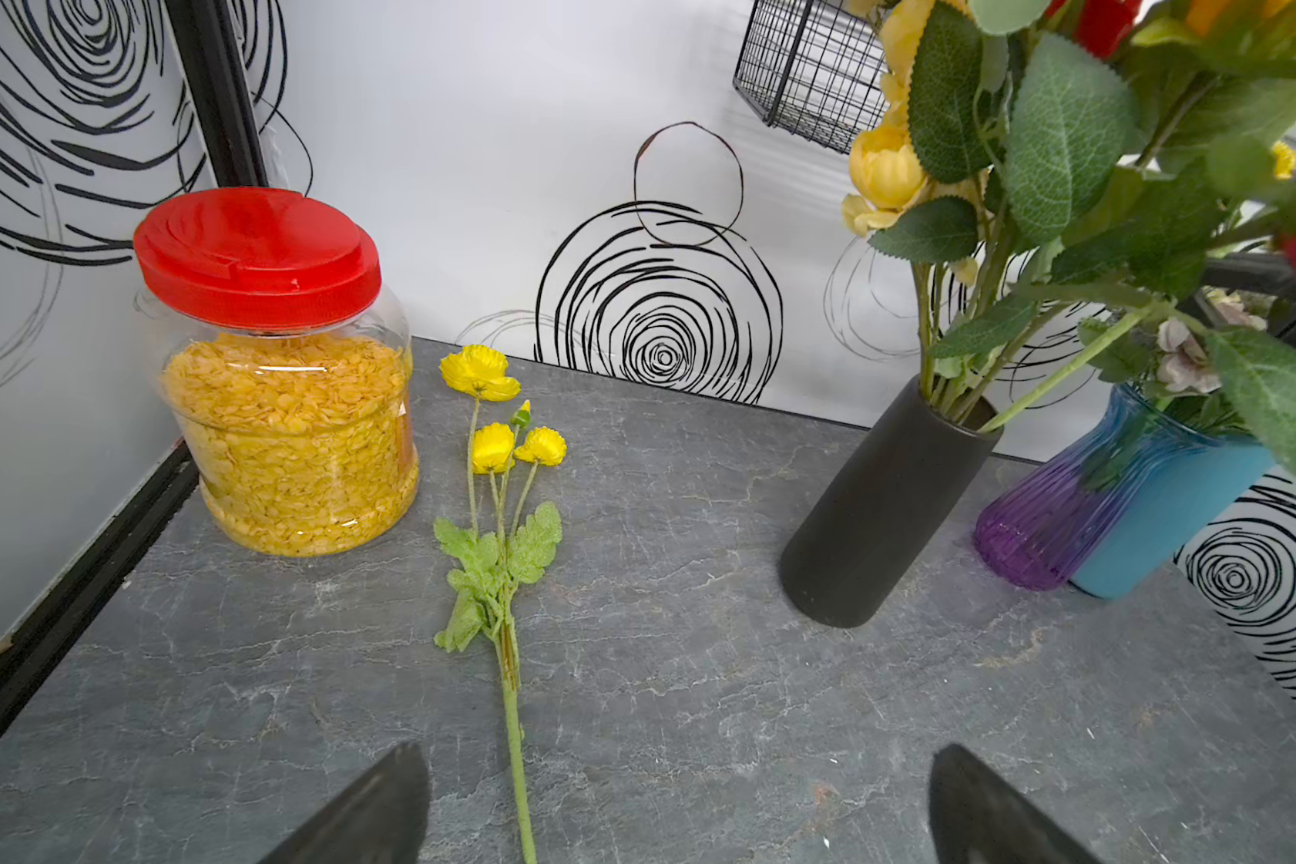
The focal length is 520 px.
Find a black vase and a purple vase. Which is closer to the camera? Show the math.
Black vase: pixel (894, 492), depth ≈ 38.1 cm
Purple vase: pixel (1048, 522), depth ≈ 54.8 cm
Depths: 38.1 < 54.8
Closer: black vase
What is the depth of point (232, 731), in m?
0.297
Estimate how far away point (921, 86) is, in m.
0.231
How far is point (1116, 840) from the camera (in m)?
0.408
